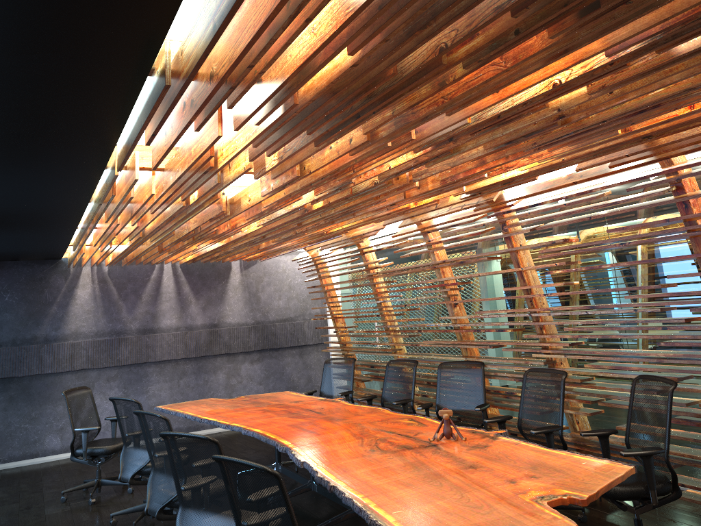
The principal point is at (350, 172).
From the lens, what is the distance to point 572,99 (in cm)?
334

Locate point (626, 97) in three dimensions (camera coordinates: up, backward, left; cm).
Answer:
(42, -335, -154)

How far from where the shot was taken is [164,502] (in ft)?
15.6

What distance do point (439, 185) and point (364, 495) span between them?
2.69 metres

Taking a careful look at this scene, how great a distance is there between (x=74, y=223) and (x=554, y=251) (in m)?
4.94

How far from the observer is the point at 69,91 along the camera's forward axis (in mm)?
2904

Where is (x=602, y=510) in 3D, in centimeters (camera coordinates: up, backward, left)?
(-297, -529, -222)

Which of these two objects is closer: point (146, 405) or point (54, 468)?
point (54, 468)

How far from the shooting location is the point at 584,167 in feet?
15.9

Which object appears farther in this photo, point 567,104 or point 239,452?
point 239,452

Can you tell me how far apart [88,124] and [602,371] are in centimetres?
475

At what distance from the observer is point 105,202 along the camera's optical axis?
5.09 meters

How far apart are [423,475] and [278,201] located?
8.42 ft

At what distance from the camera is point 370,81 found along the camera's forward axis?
2.72m

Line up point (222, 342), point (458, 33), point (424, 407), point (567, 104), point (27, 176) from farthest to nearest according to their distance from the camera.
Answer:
1. point (222, 342)
2. point (424, 407)
3. point (27, 176)
4. point (567, 104)
5. point (458, 33)

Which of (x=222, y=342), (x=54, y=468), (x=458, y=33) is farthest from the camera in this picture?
(x=222, y=342)

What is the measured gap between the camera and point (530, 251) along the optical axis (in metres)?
7.46

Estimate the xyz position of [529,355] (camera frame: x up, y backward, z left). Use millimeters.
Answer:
(-2251, -7419, -2212)

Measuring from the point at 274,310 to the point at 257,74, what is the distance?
30.7 ft

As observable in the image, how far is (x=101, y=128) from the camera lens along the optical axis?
137 inches

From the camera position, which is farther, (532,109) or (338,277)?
(338,277)

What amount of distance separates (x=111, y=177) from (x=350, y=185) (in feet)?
6.16

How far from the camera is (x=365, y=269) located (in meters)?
8.47
